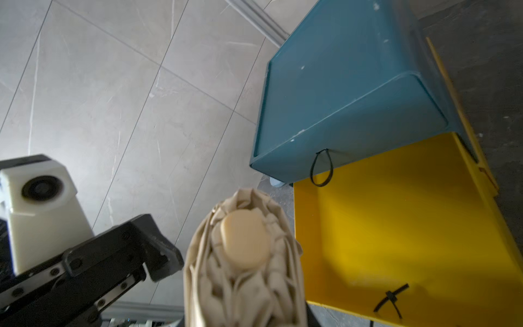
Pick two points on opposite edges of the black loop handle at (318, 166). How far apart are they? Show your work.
Physical size ≈ 2.6 cm
Opposite edges: (311, 166), (333, 168)
Size in the image = √((333 − 311)² + (168 − 166)²) = 22 px
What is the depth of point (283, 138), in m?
0.208
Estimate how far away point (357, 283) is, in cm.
23.2
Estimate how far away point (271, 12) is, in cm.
58.6
